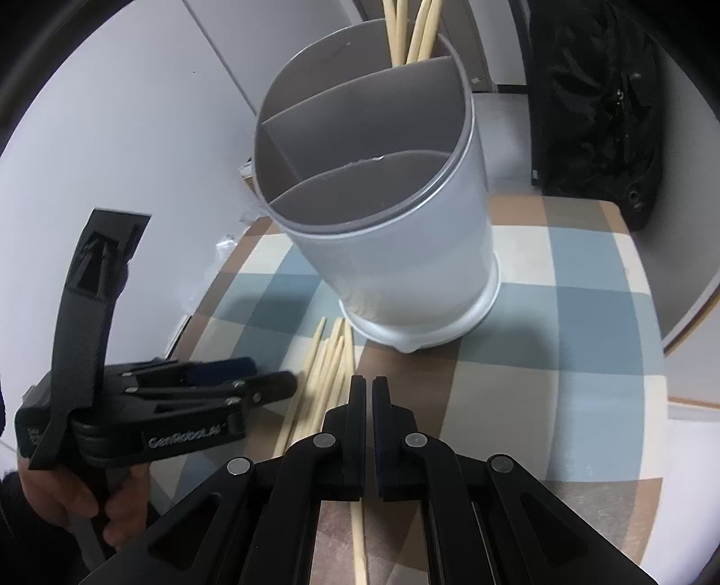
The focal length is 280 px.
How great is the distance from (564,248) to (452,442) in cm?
16.4

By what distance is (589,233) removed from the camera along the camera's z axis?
0.167 m

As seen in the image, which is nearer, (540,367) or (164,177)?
(540,367)

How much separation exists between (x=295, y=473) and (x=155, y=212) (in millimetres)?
1060

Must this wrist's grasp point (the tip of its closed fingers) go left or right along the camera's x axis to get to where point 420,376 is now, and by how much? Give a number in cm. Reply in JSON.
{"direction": "right", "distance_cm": 3.1}

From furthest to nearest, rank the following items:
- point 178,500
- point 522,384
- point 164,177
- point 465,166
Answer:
point 164,177 → point 178,500 → point 522,384 → point 465,166

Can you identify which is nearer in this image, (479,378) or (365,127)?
(365,127)

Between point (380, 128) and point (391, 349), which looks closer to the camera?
point (380, 128)

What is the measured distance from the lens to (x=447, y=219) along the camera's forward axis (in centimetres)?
9.7

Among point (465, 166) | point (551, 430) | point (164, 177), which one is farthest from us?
point (164, 177)

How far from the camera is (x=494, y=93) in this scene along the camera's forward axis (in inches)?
57.44

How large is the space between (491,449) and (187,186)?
1.148 metres

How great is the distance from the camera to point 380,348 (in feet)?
0.598

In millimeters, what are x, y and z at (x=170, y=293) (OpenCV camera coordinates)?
(-730, -69, 840)

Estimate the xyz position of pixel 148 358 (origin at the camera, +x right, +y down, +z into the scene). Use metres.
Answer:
(-0.806, 0.170, 0.780)

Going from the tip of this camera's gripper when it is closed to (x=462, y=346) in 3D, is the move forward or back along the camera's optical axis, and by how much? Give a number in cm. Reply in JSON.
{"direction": "forward", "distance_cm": 3.3}

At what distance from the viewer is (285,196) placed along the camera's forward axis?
0.373 feet

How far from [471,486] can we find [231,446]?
0.180 meters

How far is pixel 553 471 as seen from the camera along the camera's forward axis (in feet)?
0.331

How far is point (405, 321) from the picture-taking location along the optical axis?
0.148 m

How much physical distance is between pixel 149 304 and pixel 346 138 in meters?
1.008

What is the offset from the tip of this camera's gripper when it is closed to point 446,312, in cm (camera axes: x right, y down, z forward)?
(4.1, -3.7, 1.4)

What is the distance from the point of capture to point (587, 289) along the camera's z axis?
0.146 metres

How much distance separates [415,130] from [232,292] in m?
0.248

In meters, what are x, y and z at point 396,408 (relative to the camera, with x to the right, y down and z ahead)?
(0.011, 0.036, 0.099)

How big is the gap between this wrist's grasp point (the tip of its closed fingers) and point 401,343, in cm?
4.0

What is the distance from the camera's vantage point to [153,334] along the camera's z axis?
798mm
